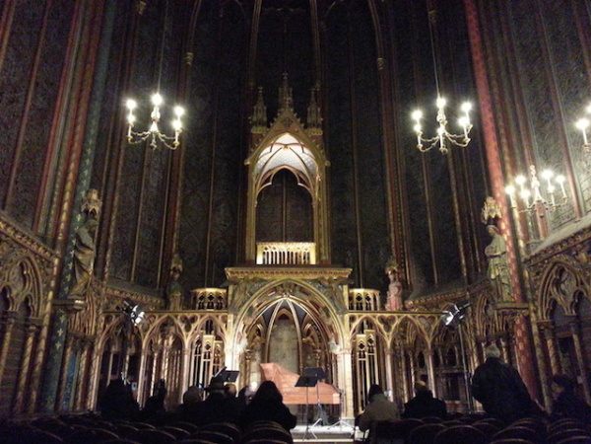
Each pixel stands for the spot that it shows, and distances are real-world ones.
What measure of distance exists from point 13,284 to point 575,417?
32.6 feet

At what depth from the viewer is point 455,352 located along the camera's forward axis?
13706mm

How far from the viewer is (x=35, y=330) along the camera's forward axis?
10.0 metres

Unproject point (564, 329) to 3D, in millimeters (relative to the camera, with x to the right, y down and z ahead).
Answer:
(6070, 2408, 10376)

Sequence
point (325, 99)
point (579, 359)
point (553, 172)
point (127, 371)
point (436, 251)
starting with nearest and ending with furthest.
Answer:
point (579, 359) < point (553, 172) < point (127, 371) < point (436, 251) < point (325, 99)

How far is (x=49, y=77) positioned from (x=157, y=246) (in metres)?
7.49

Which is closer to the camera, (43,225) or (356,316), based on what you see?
(43,225)

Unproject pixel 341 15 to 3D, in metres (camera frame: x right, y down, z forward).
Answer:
(2.29, -10.29, 22.98)

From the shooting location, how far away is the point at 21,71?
33.1 ft

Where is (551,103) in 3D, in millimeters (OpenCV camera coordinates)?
(6526, -3030, 11758)

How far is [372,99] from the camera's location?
21152 millimetres

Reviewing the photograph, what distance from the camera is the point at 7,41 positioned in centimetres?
935

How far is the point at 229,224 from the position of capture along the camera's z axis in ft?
64.6

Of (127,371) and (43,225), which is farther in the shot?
(127,371)

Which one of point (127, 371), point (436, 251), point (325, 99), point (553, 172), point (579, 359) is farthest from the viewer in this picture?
point (325, 99)

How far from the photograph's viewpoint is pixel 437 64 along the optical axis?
17.6 meters

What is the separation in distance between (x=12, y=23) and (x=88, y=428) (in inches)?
341

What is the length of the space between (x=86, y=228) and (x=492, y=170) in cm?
1088

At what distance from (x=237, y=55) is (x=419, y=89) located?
8.99 m

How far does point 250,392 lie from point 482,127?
10070 millimetres

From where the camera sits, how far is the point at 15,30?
979cm

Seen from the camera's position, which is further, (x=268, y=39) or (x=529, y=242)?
(x=268, y=39)

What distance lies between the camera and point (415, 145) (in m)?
18.5
